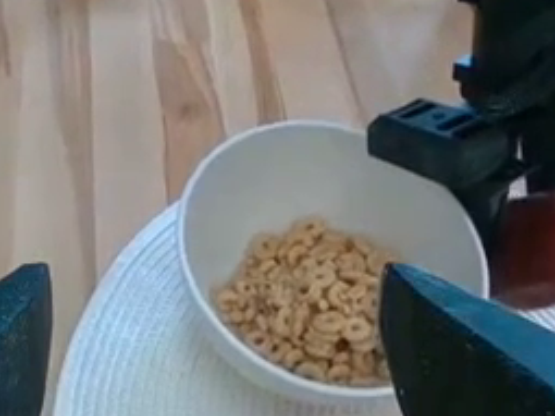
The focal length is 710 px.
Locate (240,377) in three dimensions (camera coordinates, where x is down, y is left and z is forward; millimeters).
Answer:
(88, 21, 371)

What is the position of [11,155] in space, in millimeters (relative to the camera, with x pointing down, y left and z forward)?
(-32, 164, 416)

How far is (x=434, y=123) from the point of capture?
33.5 cm

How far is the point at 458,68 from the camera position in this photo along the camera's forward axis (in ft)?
1.238

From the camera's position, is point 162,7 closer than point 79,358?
No

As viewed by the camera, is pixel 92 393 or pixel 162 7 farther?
pixel 162 7

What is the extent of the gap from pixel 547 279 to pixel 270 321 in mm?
139

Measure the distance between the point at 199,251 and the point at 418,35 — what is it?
11.70 inches

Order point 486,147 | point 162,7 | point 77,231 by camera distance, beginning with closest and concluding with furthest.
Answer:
point 486,147 → point 77,231 → point 162,7

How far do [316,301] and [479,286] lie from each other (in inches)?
3.06

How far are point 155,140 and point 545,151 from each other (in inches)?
8.84

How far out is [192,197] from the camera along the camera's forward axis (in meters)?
0.345

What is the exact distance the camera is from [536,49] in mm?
334

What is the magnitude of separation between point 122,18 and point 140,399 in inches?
11.33

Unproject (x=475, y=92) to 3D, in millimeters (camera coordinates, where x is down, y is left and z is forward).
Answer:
(-57, -95, 362)

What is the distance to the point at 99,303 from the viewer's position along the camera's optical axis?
373mm

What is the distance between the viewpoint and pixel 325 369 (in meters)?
0.352

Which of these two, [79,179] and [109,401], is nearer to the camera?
[109,401]

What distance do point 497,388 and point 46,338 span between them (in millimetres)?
59

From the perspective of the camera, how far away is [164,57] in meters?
0.494

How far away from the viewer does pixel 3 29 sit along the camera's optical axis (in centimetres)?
47.5

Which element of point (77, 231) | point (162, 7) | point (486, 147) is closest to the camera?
point (486, 147)

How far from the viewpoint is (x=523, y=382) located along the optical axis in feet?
0.249
